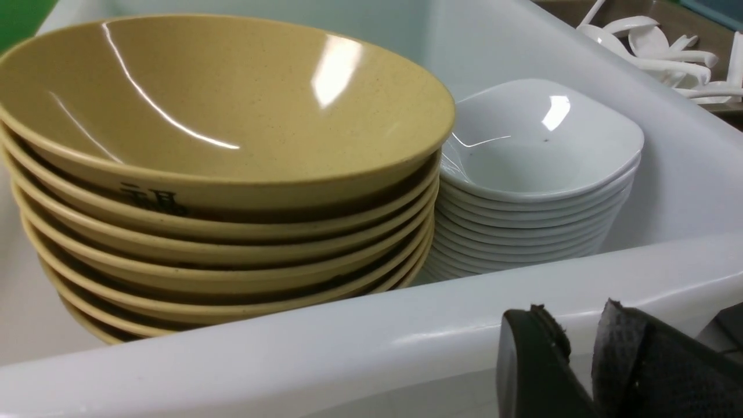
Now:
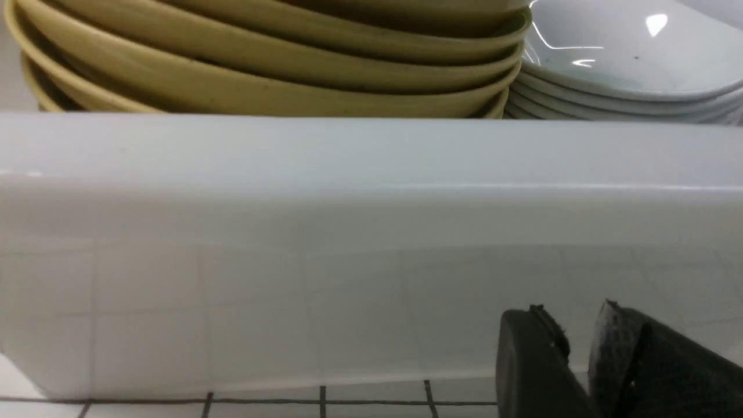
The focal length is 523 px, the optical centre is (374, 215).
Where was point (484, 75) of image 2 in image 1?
[404, 219]
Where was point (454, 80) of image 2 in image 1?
[381, 232]
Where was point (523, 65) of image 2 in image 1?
[443, 180]
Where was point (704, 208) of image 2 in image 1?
hidden
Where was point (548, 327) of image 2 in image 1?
on the gripper
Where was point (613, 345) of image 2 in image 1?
on the gripper
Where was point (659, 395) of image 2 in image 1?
on the gripper
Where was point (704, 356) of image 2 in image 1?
on the gripper
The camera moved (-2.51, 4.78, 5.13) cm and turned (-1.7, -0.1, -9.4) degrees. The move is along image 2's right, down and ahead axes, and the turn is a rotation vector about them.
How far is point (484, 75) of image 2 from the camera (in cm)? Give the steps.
Match in image 1: (404, 219)
Lens distortion: small
Corrected for the turn = (404, 219) rotated by (1.7, 0.1, 9.4) degrees = (405, 208)
Parallax in y = 208 - 75 = 133 px
Pixels from centre = 208 - 215 = -7 px
Depth = (focal length * move down - pixels from centre * move ahead) / parallax = (523 * 4.78 - (-7) * 5.13) / 133 = (2499.94 - (-35.91)) / 133 = 2535.85 / 133 = 19.1 cm
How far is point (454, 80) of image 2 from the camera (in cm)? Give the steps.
Match in image 1: (381, 232)
Lens distortion: small
Corrected for the turn = (381, 232) rotated by (1.7, 0.1, 9.4) degrees = (380, 218)
Parallax in y = 218 - 80 = 138 px
Pixels from centre = 218 - 215 = 3 px
Depth = (focal length * move down - pixels from centre * move ahead) / parallax = (523 * 4.78 - 3 * 5.13) / 138 = (2499.94 - 15.39) / 138 = 2484.55 / 138 = 18.0 cm
